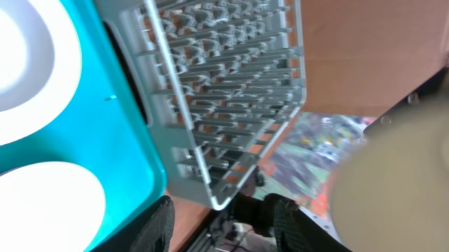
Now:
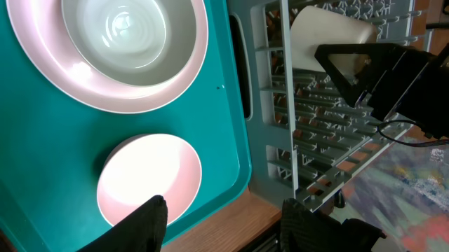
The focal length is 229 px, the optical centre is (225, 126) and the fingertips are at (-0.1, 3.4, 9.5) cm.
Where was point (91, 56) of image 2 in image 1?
out of view
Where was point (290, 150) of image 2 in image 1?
[193, 148]
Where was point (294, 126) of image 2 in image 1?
[191, 124]
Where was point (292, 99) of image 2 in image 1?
[182, 98]
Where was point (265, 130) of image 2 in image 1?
[166, 133]
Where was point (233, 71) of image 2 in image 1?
[120, 79]
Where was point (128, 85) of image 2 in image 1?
out of view
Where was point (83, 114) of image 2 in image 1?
out of view
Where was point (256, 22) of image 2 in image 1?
[130, 27]
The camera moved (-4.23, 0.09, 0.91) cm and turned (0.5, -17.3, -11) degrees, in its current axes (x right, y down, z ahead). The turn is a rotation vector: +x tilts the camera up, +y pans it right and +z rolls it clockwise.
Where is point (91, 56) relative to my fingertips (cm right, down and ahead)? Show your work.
Same point in image 1: out of view, so can't triangulate
Depth ≈ 22.4 cm
Right of the camera ≈ -13.3 cm
Down from the camera ≈ -6.9 cm
Offset = (right, down, depth) - fingertips = (-13.3, -6.9, 22.4) - (-0.1, 3.4, 9.5) = (-13.2, -10.3, 12.9) cm
Between the fingers? no
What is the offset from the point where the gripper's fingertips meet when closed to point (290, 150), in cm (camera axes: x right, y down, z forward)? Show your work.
Same point in image 1: (193, 148)
Lens distortion: small
With the camera's turn undone = (193, 148) rotated by (-0.5, 17.3, 11) degrees = (258, 150)
Shift in x = 258 - 290 = -32 px
Pixels from centre = 258 - 225 = 33 px
Depth = (focal length · move right - pixels from centre · move ahead) / shift = (229 · (-4.23) - 33 · 0.91) / (-32) = (-968.67 - 30.03) / (-32) = -998.7 / (-32) = 31.2 cm
Right of the camera = (x - centre x) · depth / focal length = (290 - 225) · 31.2 / 229 = 8.9 cm
Down from the camera = (y - centre y) · depth / focal length = (150 - 126) · 31.2 / 229 = 3.3 cm
Offset = (right, down, depth) - fingertips = (8.9, 3.3, 31.2) - (-0.1, 3.4, 9.5) = (9.0, -0.1, 21.7) cm
Between the fingers? no
